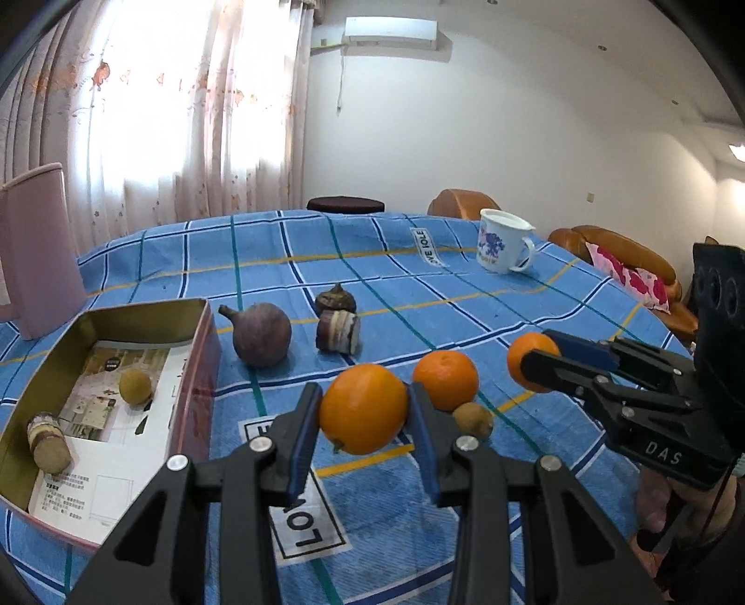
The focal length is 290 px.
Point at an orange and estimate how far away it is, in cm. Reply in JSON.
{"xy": [366, 402], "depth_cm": 10.3}
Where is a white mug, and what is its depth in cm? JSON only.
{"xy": [503, 231], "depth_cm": 41.8}
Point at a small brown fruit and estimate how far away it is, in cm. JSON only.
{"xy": [471, 417], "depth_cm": 16.0}
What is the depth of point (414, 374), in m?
0.191
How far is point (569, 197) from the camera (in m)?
2.081
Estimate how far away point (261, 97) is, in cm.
140.8
